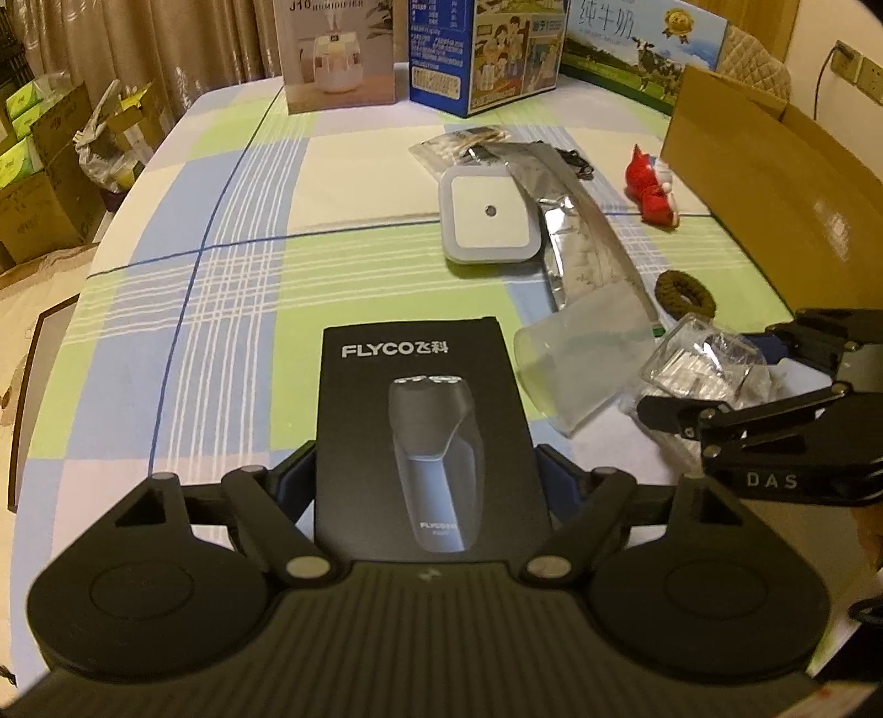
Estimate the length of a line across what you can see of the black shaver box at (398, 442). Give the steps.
True span ~ 7.5 cm
Opposite edges: (316, 441), (532, 444)
Apparent span = sqrt((532 - 316)**2 + (444 - 441)**2) = 216 px
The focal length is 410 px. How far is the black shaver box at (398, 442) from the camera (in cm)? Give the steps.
Distance from the camera = focal length * true span / apparent span = 410 * 7.5 / 216 = 14.2 cm
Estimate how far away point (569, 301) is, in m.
0.220
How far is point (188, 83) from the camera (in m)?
1.090
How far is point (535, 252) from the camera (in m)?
0.254
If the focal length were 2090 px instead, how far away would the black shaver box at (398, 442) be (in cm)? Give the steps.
Distance from the camera = focal length * true span / apparent span = 2090 * 7.5 / 216 = 72.6 cm
